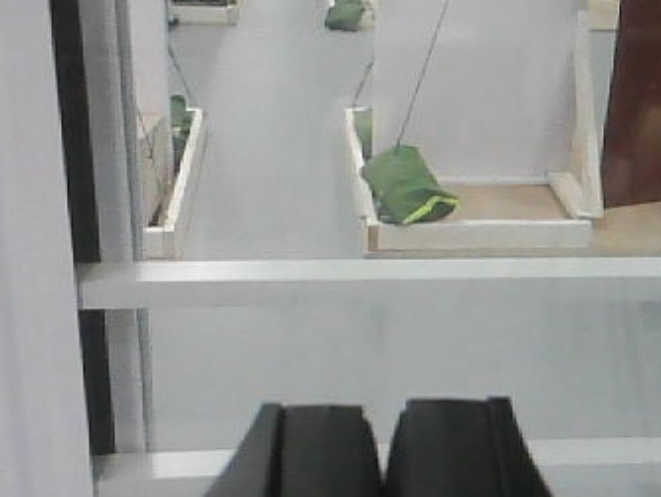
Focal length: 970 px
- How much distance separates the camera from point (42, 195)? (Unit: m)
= 0.278
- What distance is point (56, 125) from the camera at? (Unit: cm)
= 27.1
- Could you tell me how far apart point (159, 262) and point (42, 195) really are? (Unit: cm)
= 3.9
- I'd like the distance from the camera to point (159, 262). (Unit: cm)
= 29.5
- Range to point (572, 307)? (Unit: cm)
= 30.5
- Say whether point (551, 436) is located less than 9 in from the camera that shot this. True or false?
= False
